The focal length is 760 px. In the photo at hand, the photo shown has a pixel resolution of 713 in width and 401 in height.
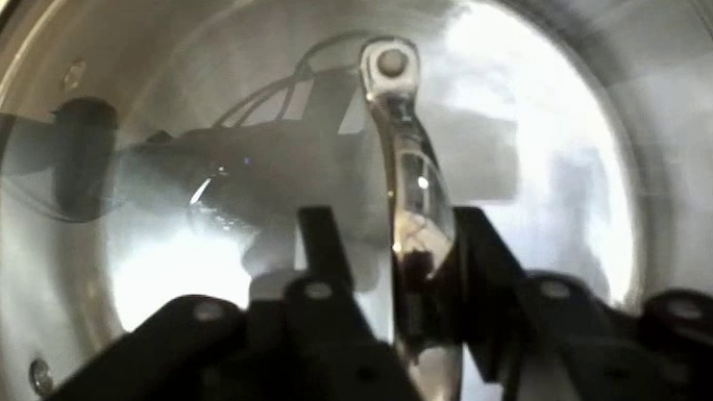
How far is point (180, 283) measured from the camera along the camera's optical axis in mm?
219

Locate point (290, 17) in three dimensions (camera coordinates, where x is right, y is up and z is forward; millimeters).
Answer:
(-19, 52, 217)

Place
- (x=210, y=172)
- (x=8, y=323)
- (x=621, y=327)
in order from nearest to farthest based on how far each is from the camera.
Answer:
(x=621, y=327), (x=8, y=323), (x=210, y=172)

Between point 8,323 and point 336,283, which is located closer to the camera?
point 336,283

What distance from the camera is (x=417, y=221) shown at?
0.164 m

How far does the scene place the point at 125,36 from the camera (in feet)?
0.667

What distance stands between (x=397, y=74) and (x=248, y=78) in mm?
54

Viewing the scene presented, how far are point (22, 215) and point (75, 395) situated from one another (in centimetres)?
11.6

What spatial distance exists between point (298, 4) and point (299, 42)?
0.035 feet

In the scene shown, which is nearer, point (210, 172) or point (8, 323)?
point (8, 323)

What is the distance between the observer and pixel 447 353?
160 mm

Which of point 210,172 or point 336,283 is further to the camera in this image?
point 210,172

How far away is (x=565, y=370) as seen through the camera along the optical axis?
0.341 feet

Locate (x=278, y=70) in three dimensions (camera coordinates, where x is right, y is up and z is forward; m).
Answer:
(-0.023, 0.037, 0.218)

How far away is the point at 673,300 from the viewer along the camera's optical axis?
0.130 m

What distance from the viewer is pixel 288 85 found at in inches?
8.56

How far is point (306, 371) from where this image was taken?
0.331ft

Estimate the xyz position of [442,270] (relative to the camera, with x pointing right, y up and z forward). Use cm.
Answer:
(1.7, -1.4, 16.2)

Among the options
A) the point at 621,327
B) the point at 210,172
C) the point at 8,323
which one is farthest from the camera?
the point at 210,172

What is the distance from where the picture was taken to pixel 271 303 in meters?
0.131

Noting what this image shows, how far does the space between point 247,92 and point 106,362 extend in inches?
4.97

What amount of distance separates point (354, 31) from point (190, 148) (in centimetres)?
5.8
